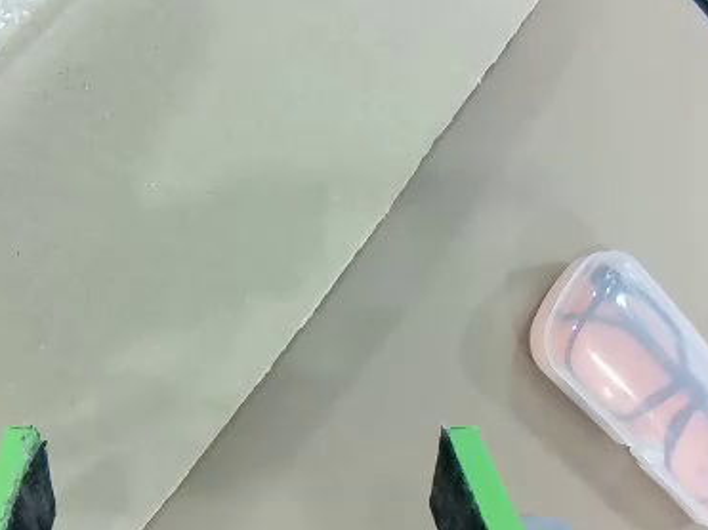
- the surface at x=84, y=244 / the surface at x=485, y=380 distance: 6.7 inches
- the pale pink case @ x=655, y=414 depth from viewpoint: 11.7 inches
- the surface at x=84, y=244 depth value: 6.3 inches
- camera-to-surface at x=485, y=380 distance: 10.7 inches
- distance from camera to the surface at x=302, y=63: 7.5 inches
